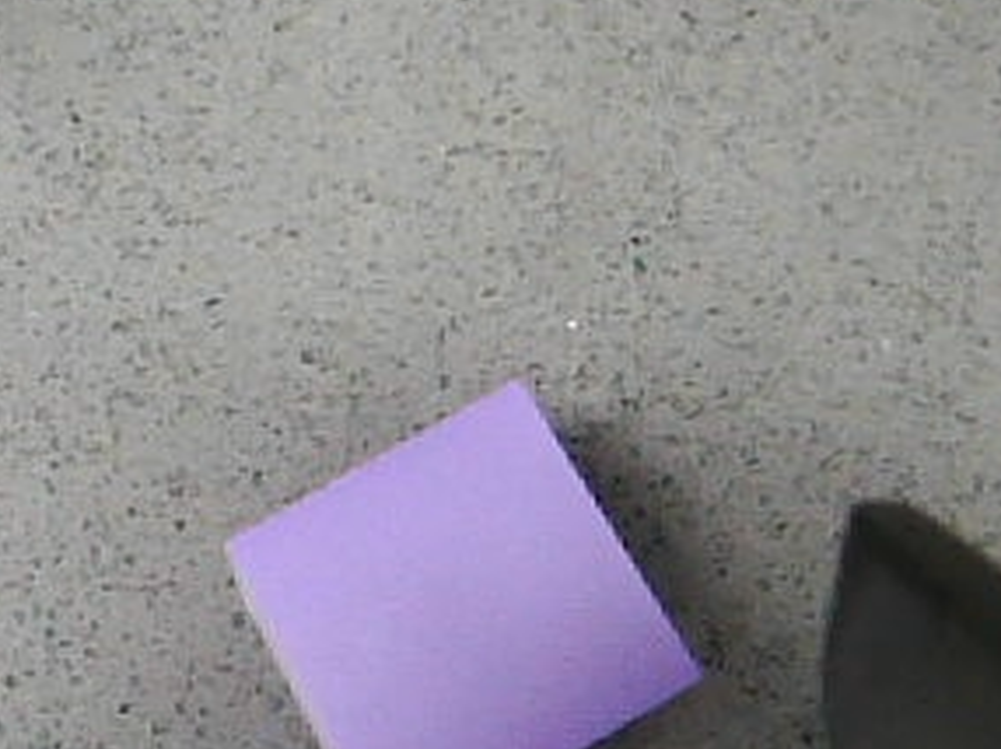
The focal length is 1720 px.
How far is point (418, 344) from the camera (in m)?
0.375
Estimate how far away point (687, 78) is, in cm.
39.7
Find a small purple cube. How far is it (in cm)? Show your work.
Position in the image: (463, 628)
Endpoints: (302, 706), (614, 533)
Size in pixels = sqrt((614 - 302)^2 + (706 - 533)^2) = 357 px
Physical size ≈ 6.1 cm
Depth = focal length * physical size / size in pixels = 1720 * 6.1 / 357 = 29.4 cm
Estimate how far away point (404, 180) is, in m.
0.389
